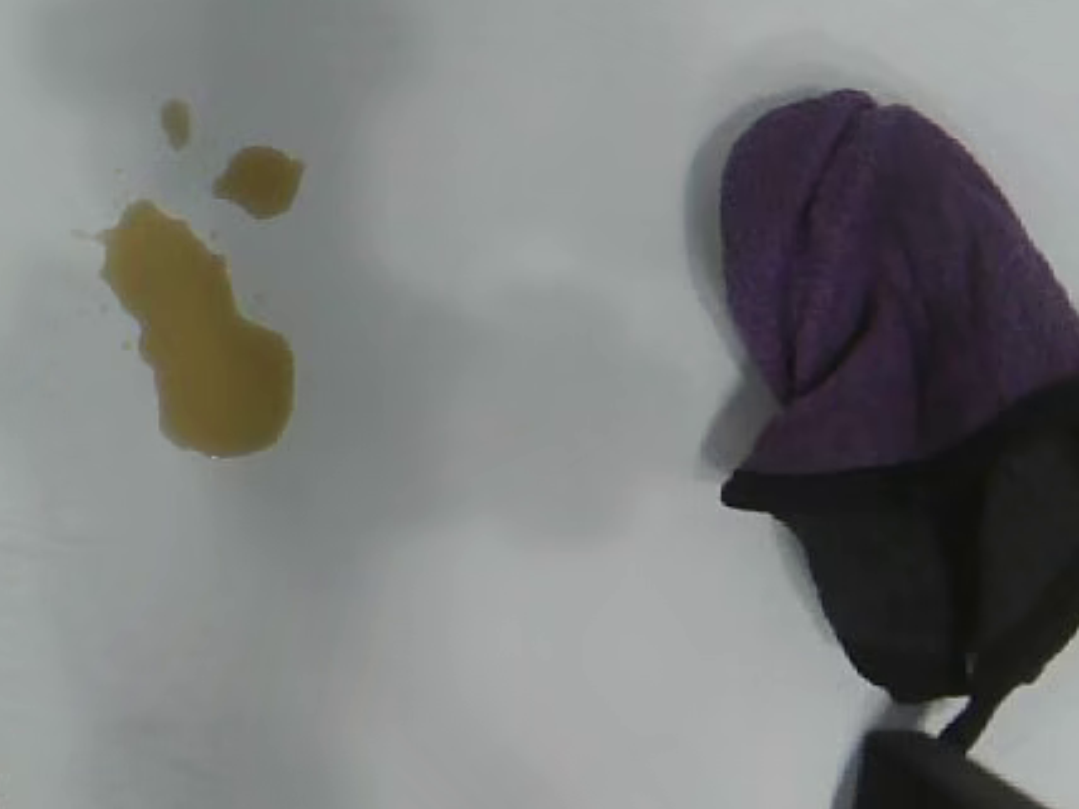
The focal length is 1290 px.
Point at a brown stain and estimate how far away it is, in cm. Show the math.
Pixel: (223, 369)
Edges: (155, 205), (250, 452)
Size in the image = sqrt((250 - 155)**2 + (452 - 205)**2) = 265 px
Physical size ~ 7.2 cm
Distance from the camera = focal length * physical size / size in the image = 1290 * 7.2 / 265 = 35.0 cm
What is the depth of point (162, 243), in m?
0.347
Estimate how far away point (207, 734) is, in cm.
33.9
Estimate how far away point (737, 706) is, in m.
0.296
